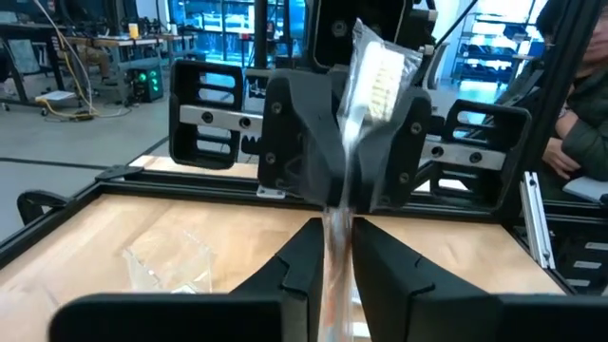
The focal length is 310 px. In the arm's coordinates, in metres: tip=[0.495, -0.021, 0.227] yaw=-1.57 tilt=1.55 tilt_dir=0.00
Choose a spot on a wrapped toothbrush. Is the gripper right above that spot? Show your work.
Wrapped toothbrush: at (374, 81)
Spot straight below the gripper: below the picture
Gap right in the picture ~ 0.013 m
Gap up in the picture ~ 0.026 m
Picture right, in the arm's axes = (cos(yaw), sin(yaw)) = (cos(-1.57), sin(-1.57)) = (0.001, -1.000)
Picture up, in the arm's axes = (-sin(yaw), cos(yaw)) = (1.000, 0.001)
Move = gap right * picture right + gap up * picture up = 0.013 * (0.001, -1.000) + 0.026 * (1.000, 0.001) = (0.026, -0.013) m
Goal = tip + move = (0.495, -0.021) + (0.026, -0.013) = (0.521, -0.034) m
Length of the move = sqrt(0.026**2 + (-0.013)**2) = 0.029 m
Lined up (within 0.02 m)? 0.029 >= 0.02, so no
